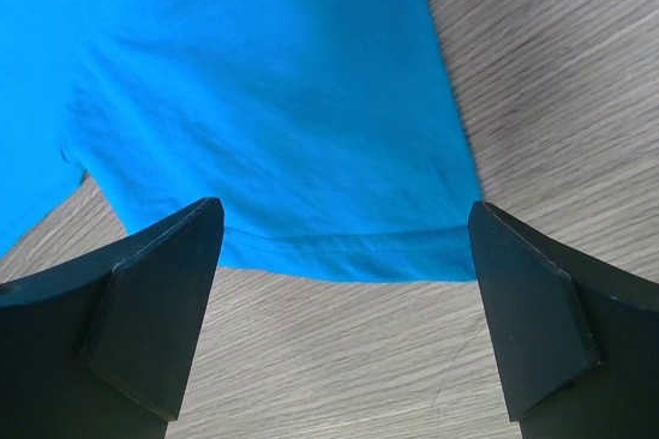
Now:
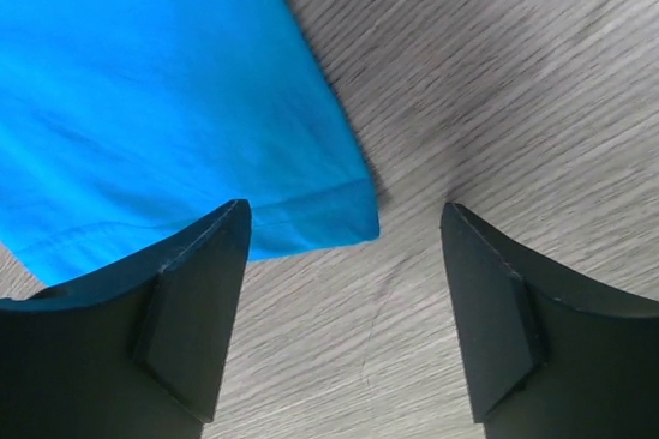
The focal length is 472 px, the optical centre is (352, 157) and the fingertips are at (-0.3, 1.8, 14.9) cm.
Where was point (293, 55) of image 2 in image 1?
[437, 108]
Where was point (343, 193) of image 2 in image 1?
[460, 233]
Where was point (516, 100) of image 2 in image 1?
[639, 174]
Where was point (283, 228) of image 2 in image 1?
[396, 257]
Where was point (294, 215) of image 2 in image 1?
[409, 246]
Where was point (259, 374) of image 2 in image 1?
[333, 387]
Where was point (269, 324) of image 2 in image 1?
[354, 341]
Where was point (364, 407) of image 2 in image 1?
[429, 433]
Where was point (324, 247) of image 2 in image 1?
[430, 279]
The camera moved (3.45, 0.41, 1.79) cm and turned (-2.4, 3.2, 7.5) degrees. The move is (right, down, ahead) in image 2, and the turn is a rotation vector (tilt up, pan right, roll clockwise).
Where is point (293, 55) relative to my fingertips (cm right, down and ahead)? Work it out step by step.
In image 1: (437, 108)
Lens distortion: small
Without the rotation = (437, 108) rotated by (2.4, -3.2, -7.5) degrees = (402, 79)
Disparity in x = 402 - 293 = 109 px
Pixels from centre = 402 - 352 = 50 px
Depth = (focal length × move right - pixels from centre × move ahead) / disparity = (472 × 3.45 - 50 × 1.79) / 109 = (1628.4 - 89.5) / 109 = 1538.9 / 109 = 14.1 cm
Right of the camera = (x - centre x) × depth / focal length = (293 - 352) × 14.1 / 472 = -1.8 cm
Down from the camera = (y - centre y) × depth / focal length = (55 - 157) × 14.1 / 472 = -3.0 cm
Offset = (right, down, depth) - fingertips = (-1.8, -3.0, 14.1) - (-0.3, 1.8, 14.9) = (-1.5, -4.8, -0.8) cm
Between the fingers? no
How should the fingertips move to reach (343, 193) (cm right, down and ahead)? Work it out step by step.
In image 1: (460, 233)
Lens distortion: small
Without the rotation = (460, 233) rotated by (2.4, -3.2, -7.5) degrees = (440, 199)
Disparity in x = 440 - 343 = 97 px
Pixels from centre = 440 - 352 = 88 px
Depth = (focal length × move right - pixels from centre × move ahead) / disparity = (472 × 3.45 - 88 × 1.79) / 97 = (1628.4 - 157.52) / 97 = 1470.88 / 97 = 15.2 cm
Right of the camera = (x - centre x) × depth / focal length = (343 - 352) × 15.2 / 472 = -0.3 cm
Down from the camera = (y - centre y) × depth / focal length = (193 - 157) × 15.2 / 472 = 1.2 cm
Offset = (right, down, depth) - fingertips = (-0.3, 1.2, 15.2) - (-0.3, 1.8, 14.9) = (0.0, -0.6, 0.3) cm
Between the fingers? maybe
